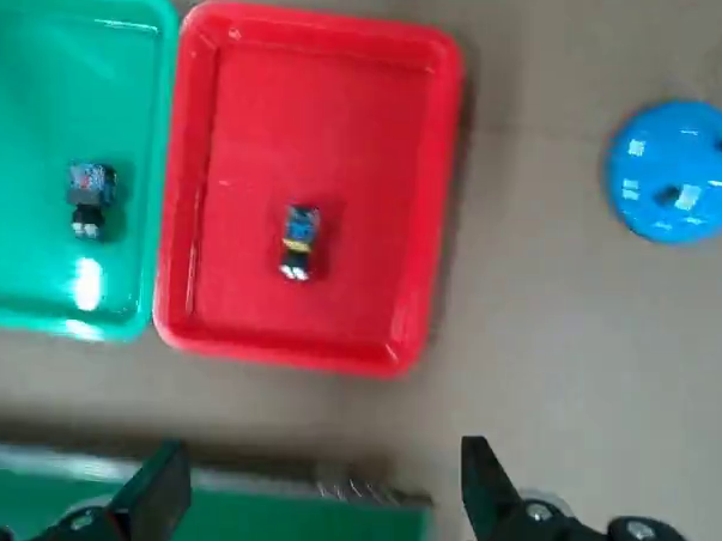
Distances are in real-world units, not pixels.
point x=399, y=377 distance from point x=220, y=229: 24.0cm
camera depth of point x=121, y=96: 46.3cm
point x=159, y=72 depth: 46.0cm
lens-to-point x=92, y=493 distance: 41.9cm
camera-to-point x=417, y=238 distance: 45.4cm
